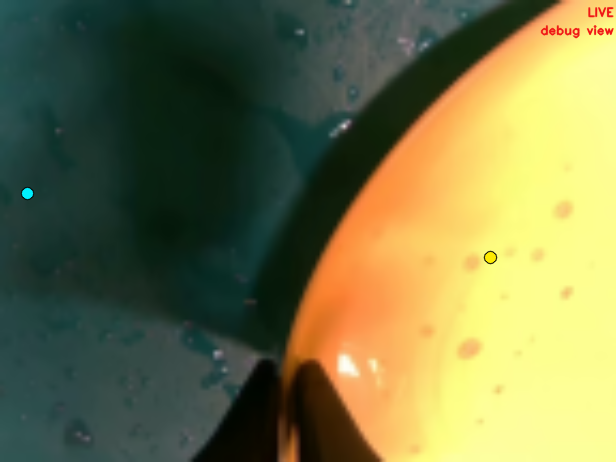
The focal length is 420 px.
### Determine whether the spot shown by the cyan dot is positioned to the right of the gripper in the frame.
No.

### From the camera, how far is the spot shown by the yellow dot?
Roughly 9.6 cm from the viewpoint.

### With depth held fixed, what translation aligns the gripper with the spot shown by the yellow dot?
Just 4.8 cm right and 2.5 cm up.

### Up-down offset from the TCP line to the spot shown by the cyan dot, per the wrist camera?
About 4.0 cm up.

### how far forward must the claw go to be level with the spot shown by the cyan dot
Approximately 1.3 cm.

